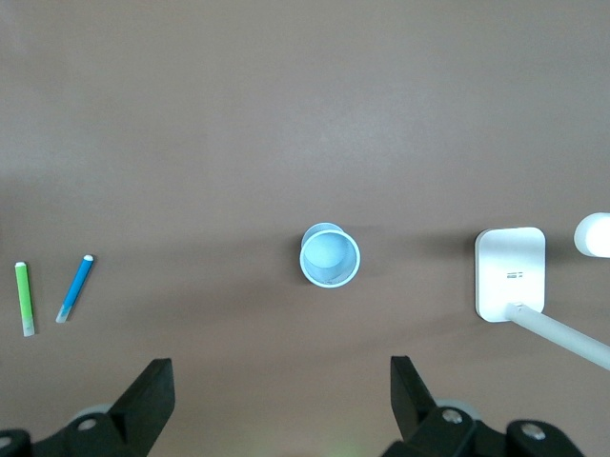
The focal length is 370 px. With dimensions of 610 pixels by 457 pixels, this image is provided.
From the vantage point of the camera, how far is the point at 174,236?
0.637 metres

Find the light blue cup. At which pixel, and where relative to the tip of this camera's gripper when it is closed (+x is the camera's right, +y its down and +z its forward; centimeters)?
(331, 255), offset (5.2, -1.5, 47.6)

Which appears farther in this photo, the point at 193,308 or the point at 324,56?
the point at 193,308

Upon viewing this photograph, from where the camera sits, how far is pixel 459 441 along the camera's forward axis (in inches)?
3.70

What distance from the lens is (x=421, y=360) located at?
2.222 ft

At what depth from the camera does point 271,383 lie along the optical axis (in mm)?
678

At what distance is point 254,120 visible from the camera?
61.4cm

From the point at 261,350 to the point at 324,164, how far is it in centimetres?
35.2

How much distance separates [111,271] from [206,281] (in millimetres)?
166

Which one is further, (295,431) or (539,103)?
(295,431)

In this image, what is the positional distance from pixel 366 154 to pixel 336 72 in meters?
0.143

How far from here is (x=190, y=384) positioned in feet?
2.216

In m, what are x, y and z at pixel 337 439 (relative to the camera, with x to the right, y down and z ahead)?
(0.058, 0.399, 0.696)

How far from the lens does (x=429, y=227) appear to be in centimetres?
64.4

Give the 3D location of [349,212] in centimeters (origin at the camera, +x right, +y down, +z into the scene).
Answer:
(7.2, -3.0, 63.8)

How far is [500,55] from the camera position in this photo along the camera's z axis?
607 millimetres

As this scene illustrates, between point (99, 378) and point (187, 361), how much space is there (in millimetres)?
166

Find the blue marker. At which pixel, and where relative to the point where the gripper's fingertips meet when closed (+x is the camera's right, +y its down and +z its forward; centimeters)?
[75, 288], offset (-39.1, 4.3, 47.1)
